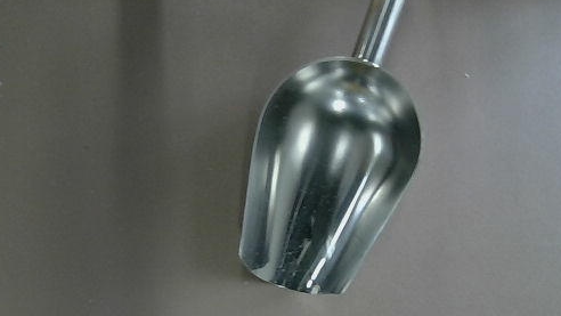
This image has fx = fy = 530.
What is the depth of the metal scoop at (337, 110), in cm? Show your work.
Real size ~ 8.7 cm
Endpoints: (273, 94), (419, 131)
Apparent size = sqrt((419 - 273)**2 + (131 - 94)**2) = 151 px
Depth = focal length * real size / apparent size = 530 * 8.7 / 151 = 30.5 cm
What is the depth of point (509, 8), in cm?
35.5
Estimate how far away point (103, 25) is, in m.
0.330
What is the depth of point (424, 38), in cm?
35.0
